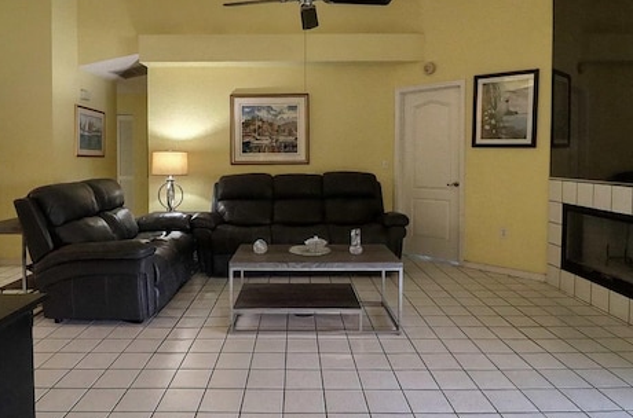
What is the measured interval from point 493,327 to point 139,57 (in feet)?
15.0

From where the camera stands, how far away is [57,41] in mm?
4983

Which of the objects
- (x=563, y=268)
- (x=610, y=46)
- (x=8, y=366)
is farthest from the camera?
(x=563, y=268)

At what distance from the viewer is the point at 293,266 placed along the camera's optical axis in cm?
323

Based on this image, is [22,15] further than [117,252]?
Yes

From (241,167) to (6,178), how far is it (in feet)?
8.55

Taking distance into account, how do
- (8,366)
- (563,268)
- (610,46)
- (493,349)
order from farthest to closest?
(563,268), (610,46), (493,349), (8,366)

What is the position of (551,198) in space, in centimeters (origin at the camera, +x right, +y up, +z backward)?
(223, 10, -462)

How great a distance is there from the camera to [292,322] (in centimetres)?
350

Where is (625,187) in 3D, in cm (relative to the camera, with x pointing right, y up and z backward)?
(227, 16, -359)

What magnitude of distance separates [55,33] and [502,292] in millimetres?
5302

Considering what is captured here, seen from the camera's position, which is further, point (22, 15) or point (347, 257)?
point (22, 15)

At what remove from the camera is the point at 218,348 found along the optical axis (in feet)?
9.79

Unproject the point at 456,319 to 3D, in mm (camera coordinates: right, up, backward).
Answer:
(1032, -820, -3598)

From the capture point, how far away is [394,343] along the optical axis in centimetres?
313

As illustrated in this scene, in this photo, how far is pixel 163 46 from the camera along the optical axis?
5242mm

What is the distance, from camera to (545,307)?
3.95 meters

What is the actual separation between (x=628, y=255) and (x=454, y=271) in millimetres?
1709

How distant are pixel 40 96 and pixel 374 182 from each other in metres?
3.81

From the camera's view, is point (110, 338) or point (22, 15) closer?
point (110, 338)

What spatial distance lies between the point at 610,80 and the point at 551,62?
2.81ft

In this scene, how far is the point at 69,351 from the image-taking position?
9.56ft

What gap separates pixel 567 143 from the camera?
438 cm
